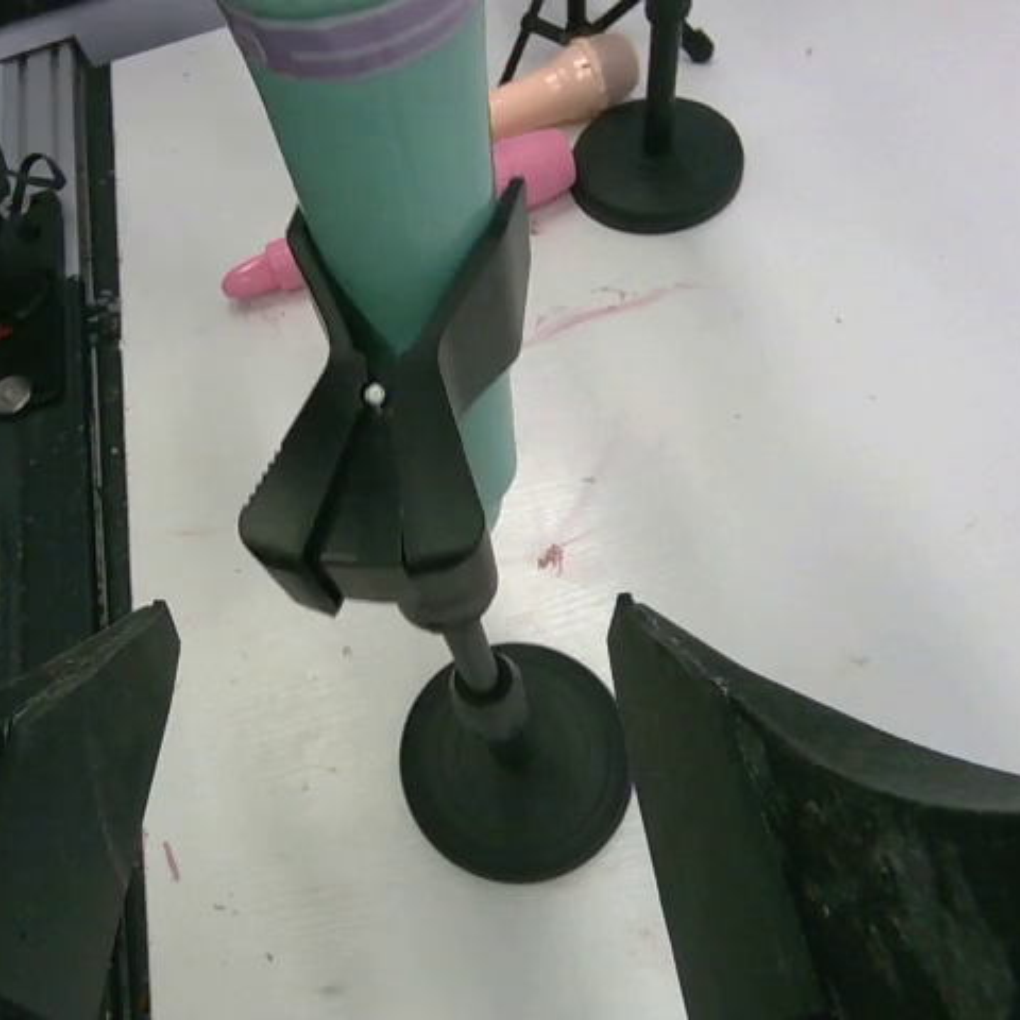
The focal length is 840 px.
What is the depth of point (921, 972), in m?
0.061
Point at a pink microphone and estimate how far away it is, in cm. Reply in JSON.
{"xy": [536, 158], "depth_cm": 51.7}
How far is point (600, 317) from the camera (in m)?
0.499
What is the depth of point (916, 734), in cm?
37.2
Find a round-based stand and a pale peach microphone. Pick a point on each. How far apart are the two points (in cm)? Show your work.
Round-based stand: at (636, 192), depth ≈ 51.6 cm
Pale peach microphone: at (593, 73), depth ≈ 53.6 cm
Gap in the image plane ≈ 8.8 cm
Depth gap = 53.6 - 51.6 = 2.0 cm
Straight-line distance = √(gap in the image plane² + depth gap²) = √(8.8² + 2.0²) = 9.0 cm
